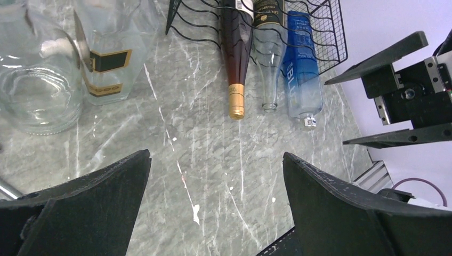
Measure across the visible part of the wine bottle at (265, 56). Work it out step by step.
True span ≈ 6.7 cm
Edge pixels: (254, 56), (283, 56)
Span in the image = 283 - 254 = 29 px
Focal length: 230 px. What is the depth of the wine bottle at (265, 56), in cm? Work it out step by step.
Distance from the camera = focal length × true span / span in the image = 230 × 6.7 / 29 = 53.1 cm
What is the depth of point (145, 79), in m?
0.408
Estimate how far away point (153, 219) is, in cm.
35.7
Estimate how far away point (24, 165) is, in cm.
29.5
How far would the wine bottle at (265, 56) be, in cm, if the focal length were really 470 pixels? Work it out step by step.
Distance from the camera = focal length × true span / span in the image = 470 × 6.7 / 29 = 108.6 cm
